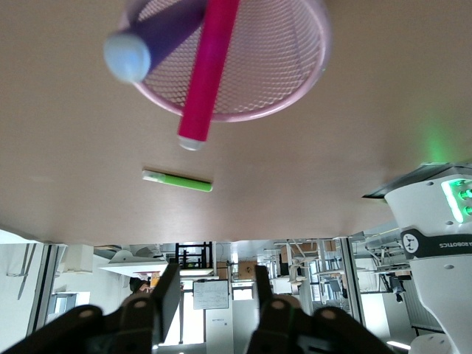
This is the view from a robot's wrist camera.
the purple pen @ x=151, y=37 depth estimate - 104 mm
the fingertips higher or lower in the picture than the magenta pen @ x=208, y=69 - Lower
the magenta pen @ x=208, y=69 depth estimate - 123 mm
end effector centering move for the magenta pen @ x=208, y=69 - Left 2 mm and up 111 mm
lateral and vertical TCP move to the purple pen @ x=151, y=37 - Left 21 mm and up 117 mm
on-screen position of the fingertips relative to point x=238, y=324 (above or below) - Above
